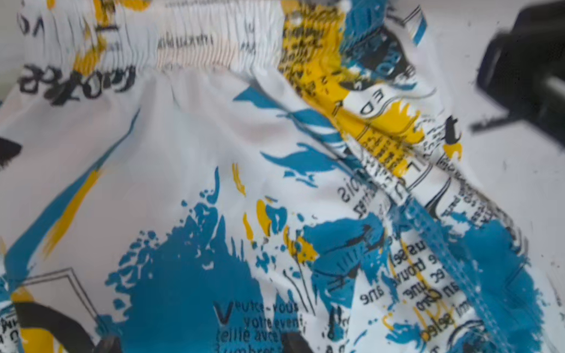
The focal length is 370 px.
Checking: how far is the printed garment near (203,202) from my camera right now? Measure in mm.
Roughly 131 millimeters
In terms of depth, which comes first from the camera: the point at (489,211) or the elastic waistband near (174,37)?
The elastic waistband near (174,37)
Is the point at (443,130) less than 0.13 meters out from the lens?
No
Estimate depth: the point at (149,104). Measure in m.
Roughly 0.130 meters
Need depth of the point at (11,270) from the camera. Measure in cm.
Roughly 10.1 centimeters
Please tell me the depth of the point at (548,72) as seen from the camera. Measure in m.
Roughly 0.109 meters
